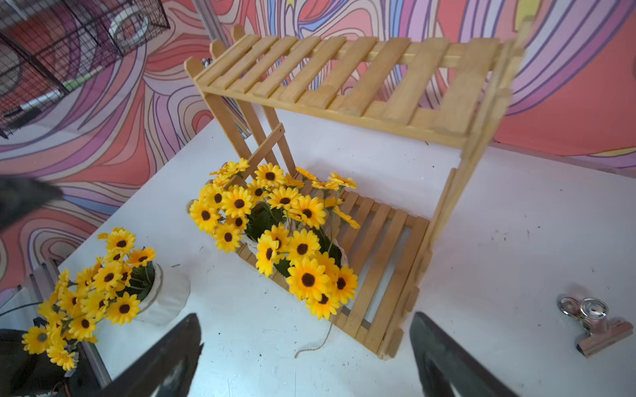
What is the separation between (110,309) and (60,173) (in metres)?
0.461

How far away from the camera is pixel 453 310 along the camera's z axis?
320mm

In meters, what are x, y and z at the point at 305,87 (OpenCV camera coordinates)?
(-0.002, -0.096, 0.207)

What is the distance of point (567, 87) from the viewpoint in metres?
0.363

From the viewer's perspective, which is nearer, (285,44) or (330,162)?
(285,44)

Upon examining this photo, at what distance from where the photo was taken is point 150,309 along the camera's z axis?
358mm

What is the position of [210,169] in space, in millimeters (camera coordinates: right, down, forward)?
(-266, -73, 610)

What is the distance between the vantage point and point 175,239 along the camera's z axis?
503 millimetres

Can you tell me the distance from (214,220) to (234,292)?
19.4 cm

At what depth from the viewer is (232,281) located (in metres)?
0.418

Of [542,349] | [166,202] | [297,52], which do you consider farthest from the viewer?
[166,202]

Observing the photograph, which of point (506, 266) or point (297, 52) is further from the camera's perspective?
point (506, 266)

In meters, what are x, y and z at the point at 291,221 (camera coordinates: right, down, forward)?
(-0.019, 0.026, 0.265)

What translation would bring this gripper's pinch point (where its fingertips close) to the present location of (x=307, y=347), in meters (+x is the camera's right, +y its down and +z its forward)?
(0.000, 0.158, 0.238)

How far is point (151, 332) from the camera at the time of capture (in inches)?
15.61

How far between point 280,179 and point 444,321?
29.6 cm

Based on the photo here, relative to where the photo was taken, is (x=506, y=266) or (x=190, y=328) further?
(x=506, y=266)

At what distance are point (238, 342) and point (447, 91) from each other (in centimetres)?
40.8

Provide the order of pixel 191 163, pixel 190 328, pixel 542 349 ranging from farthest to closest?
pixel 191 163 > pixel 542 349 > pixel 190 328

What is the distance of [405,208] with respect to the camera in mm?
421

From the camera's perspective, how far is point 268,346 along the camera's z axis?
34.5 cm

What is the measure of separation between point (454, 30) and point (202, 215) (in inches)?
20.06

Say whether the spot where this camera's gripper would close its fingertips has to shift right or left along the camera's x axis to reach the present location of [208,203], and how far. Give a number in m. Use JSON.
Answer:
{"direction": "left", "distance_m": 0.119}

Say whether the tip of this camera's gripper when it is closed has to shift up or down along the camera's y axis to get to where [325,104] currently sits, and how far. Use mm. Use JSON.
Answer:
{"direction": "up", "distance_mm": 122}

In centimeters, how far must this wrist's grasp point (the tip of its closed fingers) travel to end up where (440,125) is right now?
13.1

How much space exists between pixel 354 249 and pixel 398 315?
11.5 cm

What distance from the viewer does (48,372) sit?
37.4 centimetres
